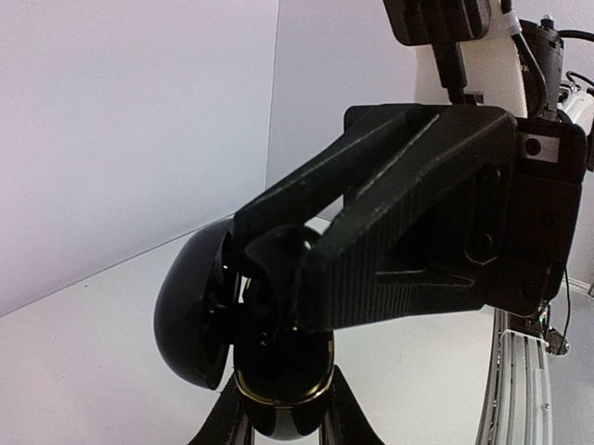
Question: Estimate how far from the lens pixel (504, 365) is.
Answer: The camera sees pixel (504, 365) at a depth of 397 millimetres.

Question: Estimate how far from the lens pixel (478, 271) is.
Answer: The camera sees pixel (478, 271) at a depth of 89 millimetres.

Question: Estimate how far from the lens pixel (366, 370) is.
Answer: The camera sees pixel (366, 370) at a depth of 413 millimetres.

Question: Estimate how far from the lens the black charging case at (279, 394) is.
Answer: The camera sees the black charging case at (279, 394) at a depth of 61 millimetres.

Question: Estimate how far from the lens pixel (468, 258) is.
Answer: The camera sees pixel (468, 258) at a depth of 88 millimetres.

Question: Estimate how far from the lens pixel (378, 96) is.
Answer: The camera sees pixel (378, 96) at a depth of 753 millimetres.

